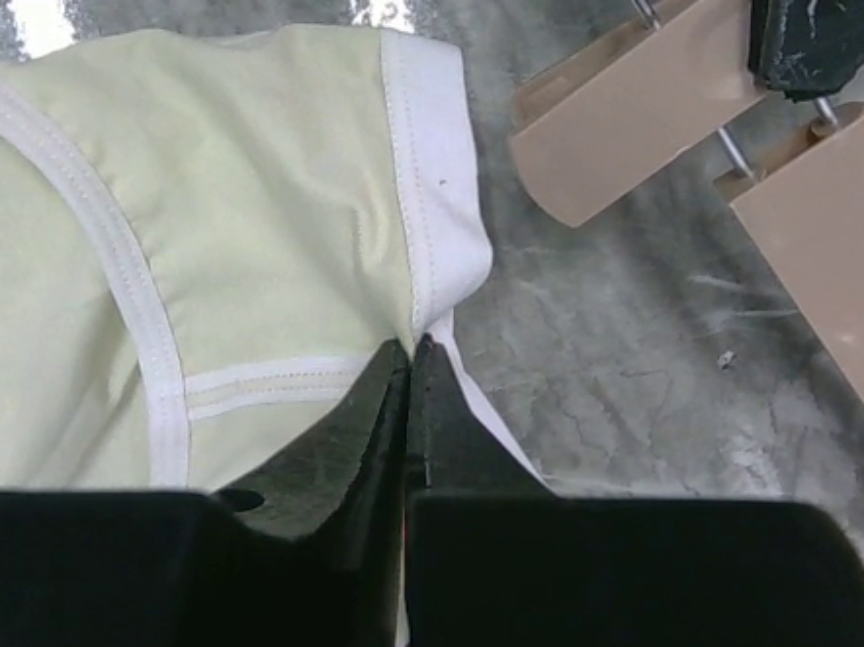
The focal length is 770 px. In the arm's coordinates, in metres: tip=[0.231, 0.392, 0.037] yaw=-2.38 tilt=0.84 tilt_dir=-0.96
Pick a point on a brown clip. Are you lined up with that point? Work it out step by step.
Brown clip: at (835, 215)
Going straight down, the gripper lands at: (398, 342)
Gap right in the picture: about 0.074 m
Gap up in the picture: about 0.029 m
Picture right, in the arm's axes = (cos(yaw), sin(yaw)) = (cos(-2.38), sin(-2.38)) = (-0.724, -0.690)
Picture up, in the arm's axes = (-sin(yaw), cos(yaw)) = (0.690, -0.724)
Move = gap right * picture right + gap up * picture up = 0.074 * (-0.724, -0.690) + 0.029 * (0.690, -0.724) = (-0.034, -0.072) m
Target = tip + move = (0.231, 0.392) + (-0.034, -0.072) = (0.197, 0.320) m
Length of the move = sqrt((-0.034)^2 + (-0.072)^2) = 0.080 m
Lined up (within 0.02 m)? 0.080 >= 0.02, so no
